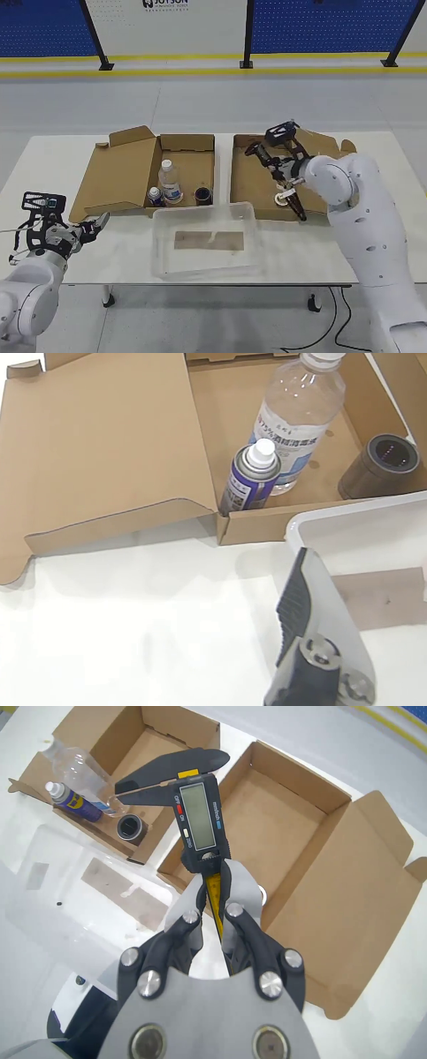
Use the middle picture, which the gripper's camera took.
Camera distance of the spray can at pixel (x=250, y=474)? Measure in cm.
Approximately 32.8 cm
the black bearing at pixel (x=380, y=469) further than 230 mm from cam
Yep
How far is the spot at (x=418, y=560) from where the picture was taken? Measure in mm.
Approximately 420 mm
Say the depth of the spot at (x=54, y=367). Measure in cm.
Approximately 47.7 cm
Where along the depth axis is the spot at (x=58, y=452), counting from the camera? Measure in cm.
Approximately 40.2 cm
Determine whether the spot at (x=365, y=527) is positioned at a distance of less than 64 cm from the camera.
Yep
